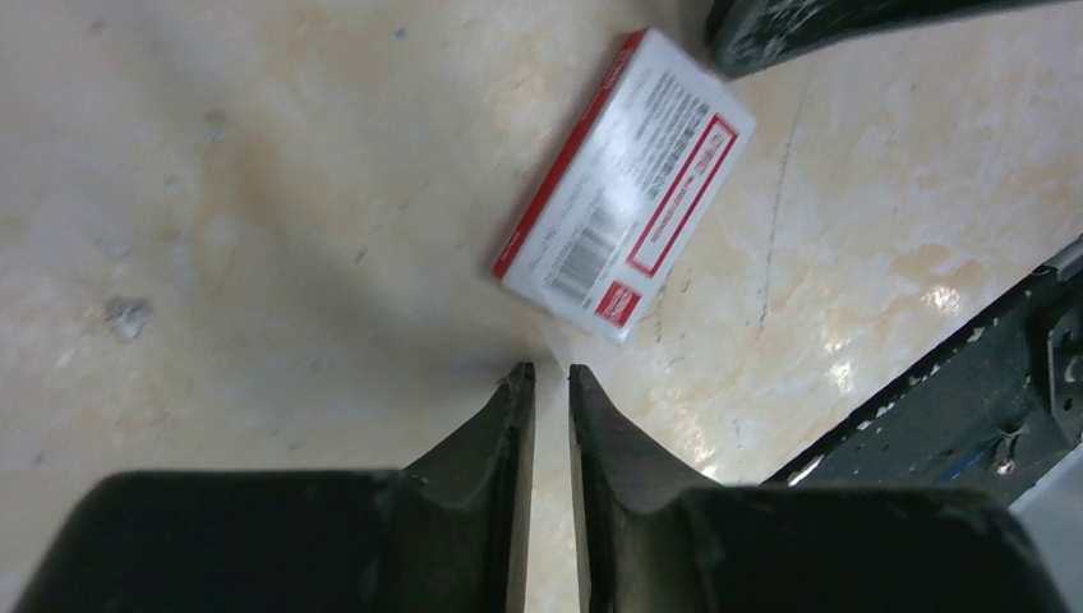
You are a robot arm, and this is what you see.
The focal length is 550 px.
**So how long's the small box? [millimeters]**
69

